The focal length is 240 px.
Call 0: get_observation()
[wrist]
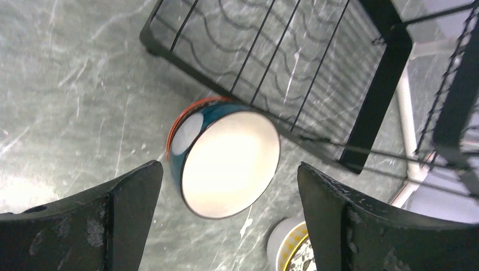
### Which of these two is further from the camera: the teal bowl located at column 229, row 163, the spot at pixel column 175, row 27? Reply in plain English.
The spot at pixel column 175, row 27 is further away.

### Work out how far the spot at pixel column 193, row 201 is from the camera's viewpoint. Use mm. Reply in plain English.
Close to 217mm.

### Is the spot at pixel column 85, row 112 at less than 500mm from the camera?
Yes

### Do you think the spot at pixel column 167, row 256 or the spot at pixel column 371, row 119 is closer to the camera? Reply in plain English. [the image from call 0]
Closer: the spot at pixel column 167, row 256

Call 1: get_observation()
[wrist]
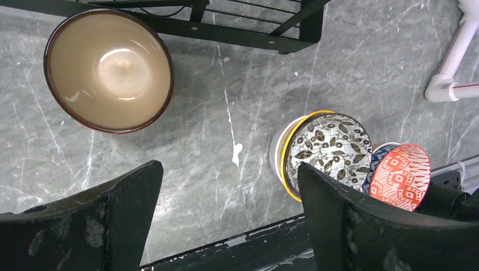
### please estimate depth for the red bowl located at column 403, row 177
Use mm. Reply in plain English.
393mm from the camera.

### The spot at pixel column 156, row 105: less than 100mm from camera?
No

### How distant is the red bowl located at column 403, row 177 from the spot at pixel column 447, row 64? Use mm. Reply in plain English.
About 243mm.

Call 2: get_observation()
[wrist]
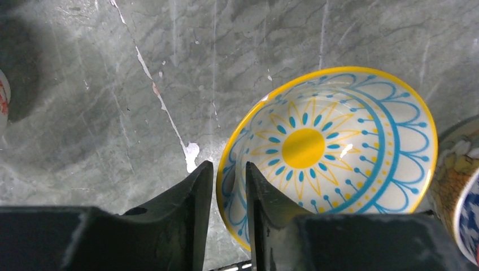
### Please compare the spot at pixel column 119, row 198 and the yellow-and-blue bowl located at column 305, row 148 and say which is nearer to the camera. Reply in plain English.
The yellow-and-blue bowl located at column 305, row 148 is in front.

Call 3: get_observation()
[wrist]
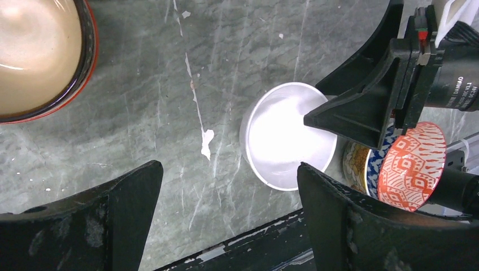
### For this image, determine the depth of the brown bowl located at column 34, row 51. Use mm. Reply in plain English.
The camera is 176mm from the brown bowl located at column 34, row 51.

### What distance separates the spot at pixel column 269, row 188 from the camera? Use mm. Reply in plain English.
Somewhere near 306mm.

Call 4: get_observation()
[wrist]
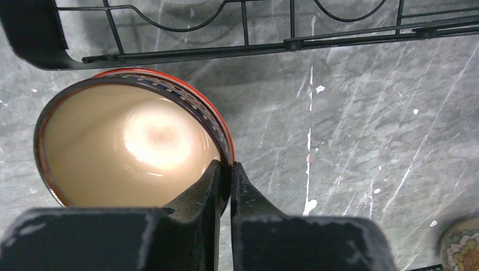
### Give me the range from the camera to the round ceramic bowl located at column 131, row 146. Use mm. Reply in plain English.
Depth: 163mm.

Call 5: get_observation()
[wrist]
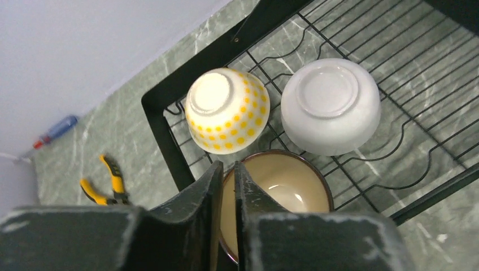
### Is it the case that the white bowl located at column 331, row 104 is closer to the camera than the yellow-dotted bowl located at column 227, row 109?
Yes

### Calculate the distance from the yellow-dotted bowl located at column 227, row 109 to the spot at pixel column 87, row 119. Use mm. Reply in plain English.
roughly 343mm

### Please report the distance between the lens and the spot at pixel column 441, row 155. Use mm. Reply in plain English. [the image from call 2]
Looks like 170mm.

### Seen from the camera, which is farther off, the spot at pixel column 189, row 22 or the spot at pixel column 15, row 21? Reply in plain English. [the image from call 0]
The spot at pixel column 189, row 22 is further away.

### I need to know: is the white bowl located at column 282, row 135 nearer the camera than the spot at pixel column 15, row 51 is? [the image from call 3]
No

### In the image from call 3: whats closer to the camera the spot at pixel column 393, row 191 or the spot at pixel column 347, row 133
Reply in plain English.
It looks like the spot at pixel column 347, row 133 is nearer.

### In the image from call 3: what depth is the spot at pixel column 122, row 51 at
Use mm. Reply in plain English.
The spot at pixel column 122, row 51 sits about 226mm away.

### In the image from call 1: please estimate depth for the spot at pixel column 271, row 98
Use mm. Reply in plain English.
I'd say 365mm.

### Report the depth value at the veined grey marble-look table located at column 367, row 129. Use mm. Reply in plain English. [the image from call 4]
Roughly 247mm.

